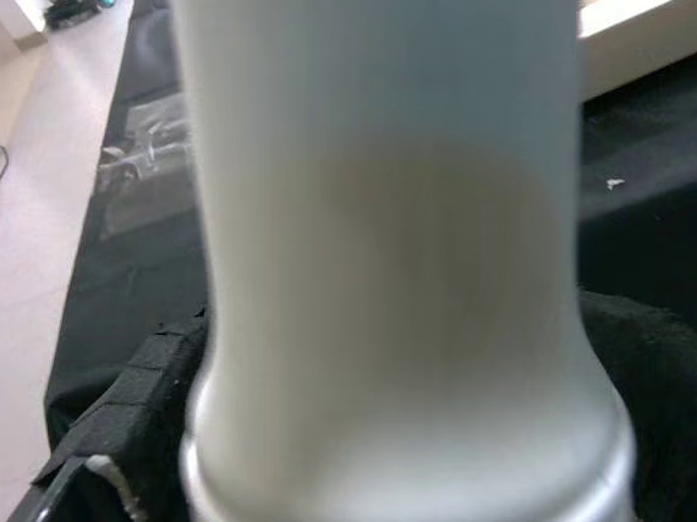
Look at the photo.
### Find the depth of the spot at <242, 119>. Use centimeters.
6.4 centimeters

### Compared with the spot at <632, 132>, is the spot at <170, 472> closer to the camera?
yes

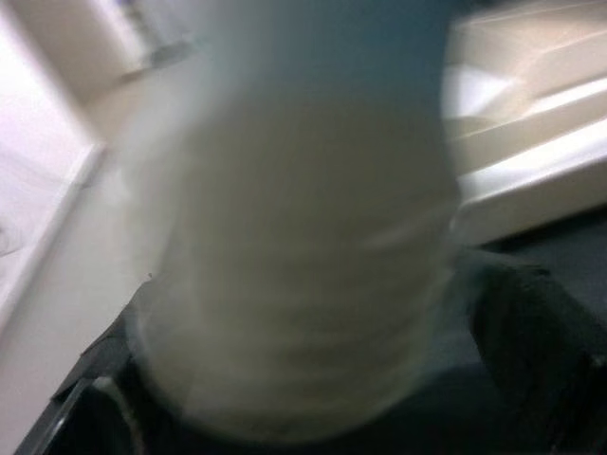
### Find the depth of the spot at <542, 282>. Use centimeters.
7.4 centimeters

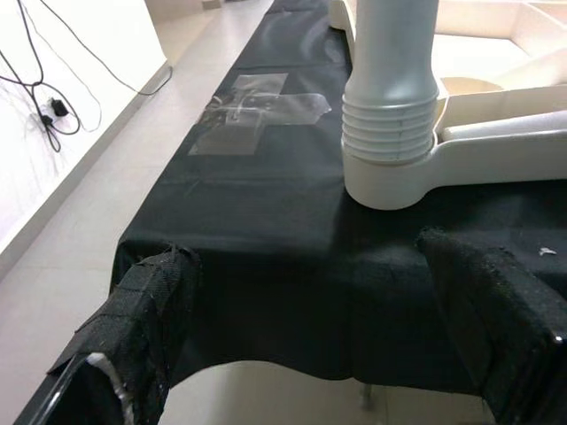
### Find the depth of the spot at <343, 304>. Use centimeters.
21.6 centimeters

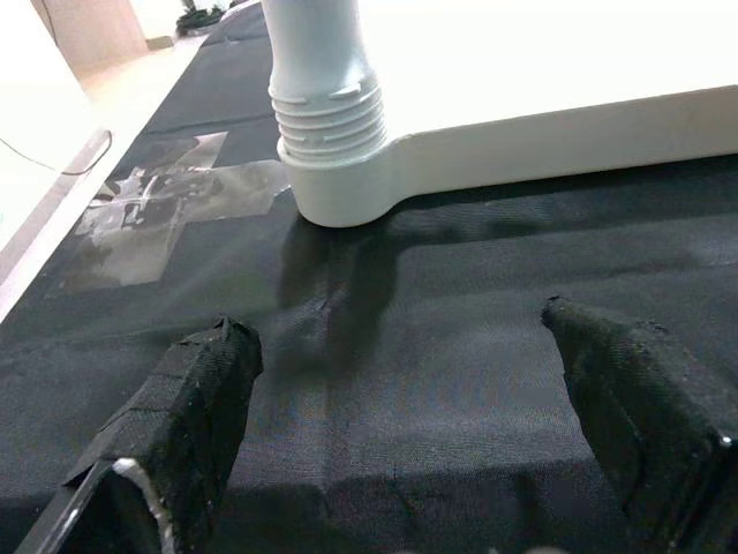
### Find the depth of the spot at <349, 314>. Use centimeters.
18.4 centimeters

